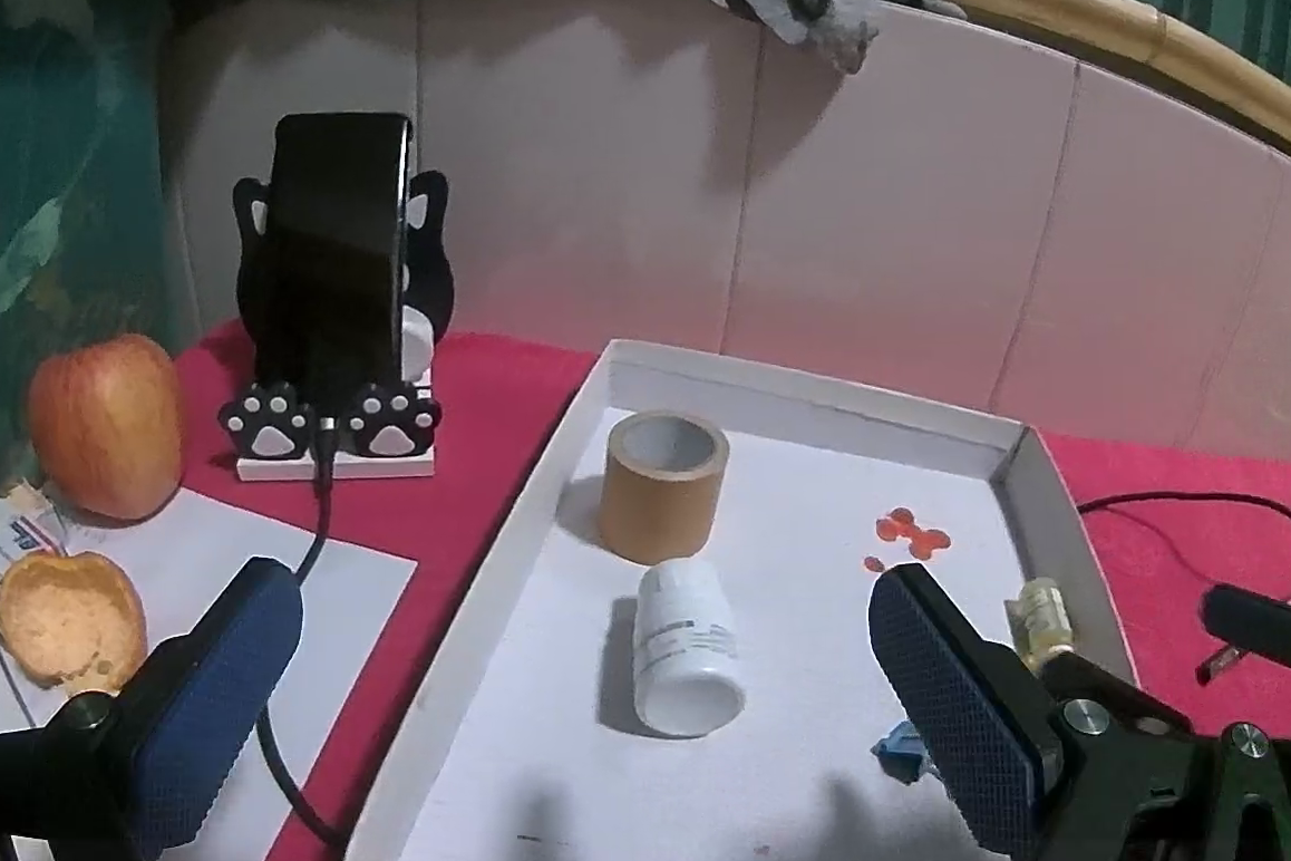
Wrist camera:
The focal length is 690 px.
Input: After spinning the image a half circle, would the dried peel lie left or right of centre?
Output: Right
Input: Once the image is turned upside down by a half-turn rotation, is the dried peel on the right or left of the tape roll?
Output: Right
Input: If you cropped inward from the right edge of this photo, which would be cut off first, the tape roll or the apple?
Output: The tape roll
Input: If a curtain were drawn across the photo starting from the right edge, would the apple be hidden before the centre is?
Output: No
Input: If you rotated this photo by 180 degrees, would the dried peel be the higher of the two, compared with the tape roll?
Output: Yes
